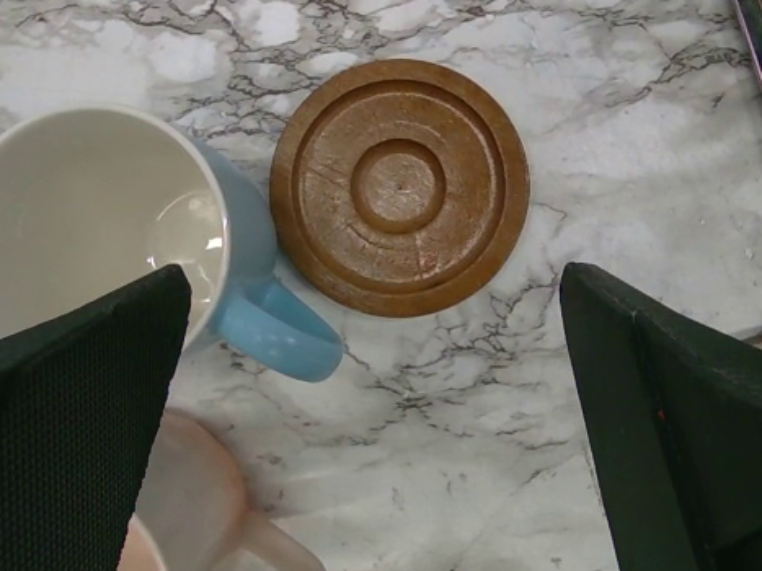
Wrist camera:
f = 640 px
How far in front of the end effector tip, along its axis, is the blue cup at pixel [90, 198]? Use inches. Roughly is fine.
3 in from the fingertips.
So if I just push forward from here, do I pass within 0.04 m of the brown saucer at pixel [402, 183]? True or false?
false
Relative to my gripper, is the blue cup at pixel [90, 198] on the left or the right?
It's left for the blue cup at pixel [90, 198].
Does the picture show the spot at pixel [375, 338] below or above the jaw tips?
The spot at pixel [375, 338] appears below the jaw tips in the picture.
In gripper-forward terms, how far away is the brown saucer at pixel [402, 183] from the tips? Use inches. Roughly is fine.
The brown saucer at pixel [402, 183]: 4 in.
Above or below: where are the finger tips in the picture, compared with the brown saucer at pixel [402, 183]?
In the picture, the finger tips are below the brown saucer at pixel [402, 183].
